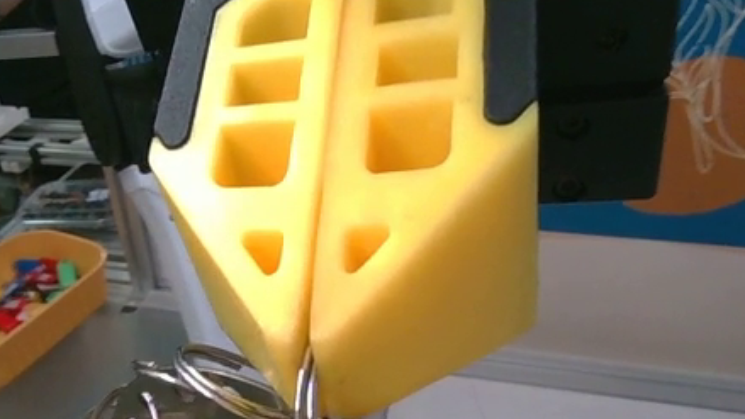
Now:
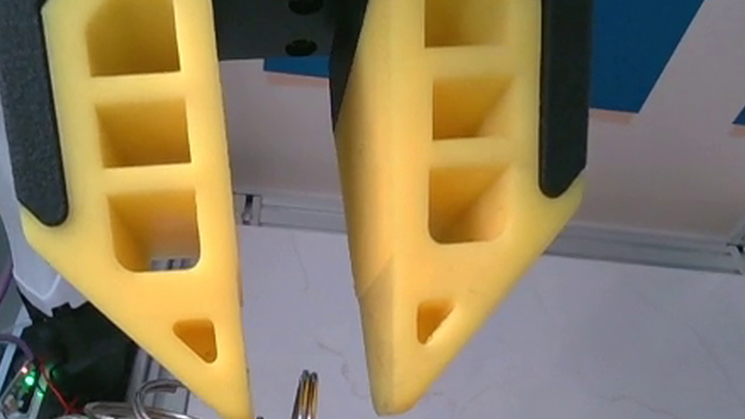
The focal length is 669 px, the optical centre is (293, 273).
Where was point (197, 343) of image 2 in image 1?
moved
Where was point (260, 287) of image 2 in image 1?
out of view
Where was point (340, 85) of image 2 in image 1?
moved
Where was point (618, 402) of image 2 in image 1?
out of view
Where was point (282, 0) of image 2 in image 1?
moved
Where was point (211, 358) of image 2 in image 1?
moved
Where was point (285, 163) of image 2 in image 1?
hidden
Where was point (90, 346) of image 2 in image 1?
out of view
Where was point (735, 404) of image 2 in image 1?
out of view
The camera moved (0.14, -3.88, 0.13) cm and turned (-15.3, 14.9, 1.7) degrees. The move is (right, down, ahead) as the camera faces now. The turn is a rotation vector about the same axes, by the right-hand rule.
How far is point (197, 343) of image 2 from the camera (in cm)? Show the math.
Match in image 1: it moved, so can't triangulate
Depth ≈ 8.8 cm
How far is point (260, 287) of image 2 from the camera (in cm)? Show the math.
Match in image 1: out of view, so can't triangulate
Depth ≈ 68.3 cm
